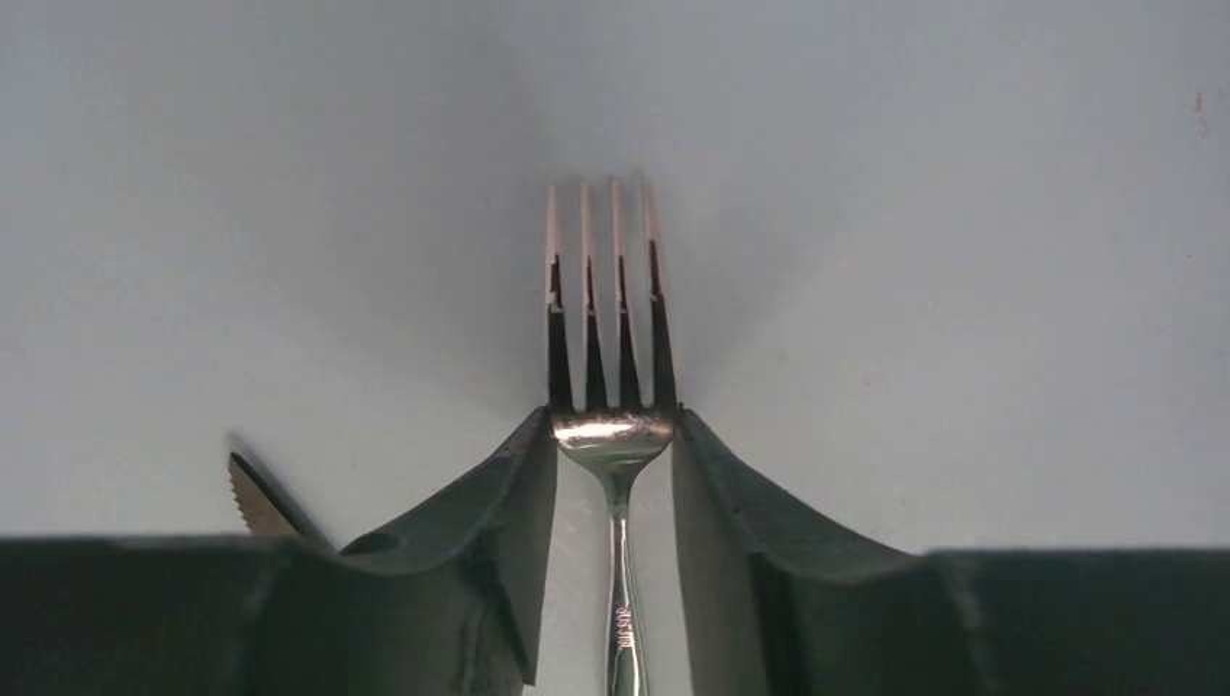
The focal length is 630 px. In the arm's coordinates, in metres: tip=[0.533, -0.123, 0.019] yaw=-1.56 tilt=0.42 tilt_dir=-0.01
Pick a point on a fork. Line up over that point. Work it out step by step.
Fork: at (612, 438)
Going straight down, the gripper lands at: (613, 419)
Offset right in the image ≈ -0.001 m
Offset up in the image ≈ 0.001 m
Image right, in the arm's axes = (cos(yaw), sin(yaw)) = (cos(-1.56), sin(-1.56)) = (0.011, -1.000)
Image up, in the arm's axes = (-sin(yaw), cos(yaw)) = (1.000, 0.011)
Move = offset right * image right + offset up * image up = -0.001 * (0.011, -1.000) + 0.001 * (1.000, 0.011) = (0.001, 0.001) m
Target = tip + move = (0.533, -0.123) + (0.001, 0.001) = (0.534, -0.122) m
Distance to move = sqrt(0.001^2 + 0.001^2) = 0.001 m
Lined up already (within 0.02 m)? 0.001 < 0.02, so yes
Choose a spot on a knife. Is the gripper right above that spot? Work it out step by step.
Knife: at (274, 518)
Going straight down, the gripper lands at: (613, 419)
Offset right in the image ≈ -0.088 m
Offset up in the image ≈ -0.031 m
Image right, in the arm's axes = (cos(yaw), sin(yaw)) = (cos(-1.56), sin(-1.56)) = (0.011, -1.000)
Image up, in the arm's axes = (-sin(yaw), cos(yaw)) = (1.000, 0.011)
Move = offset right * image right + offset up * image up = -0.088 * (0.011, -1.000) + (-0.031) * (1.000, 0.011) = (-0.032, 0.088) m
Target = tip + move = (0.533, -0.123) + (-0.032, 0.088) = (0.501, -0.035) m
Distance to move = sqrt((-0.032)^2 + 0.088^2) = 0.094 m
Lined up (within 0.02 m)? 0.094 >= 0.02, so no
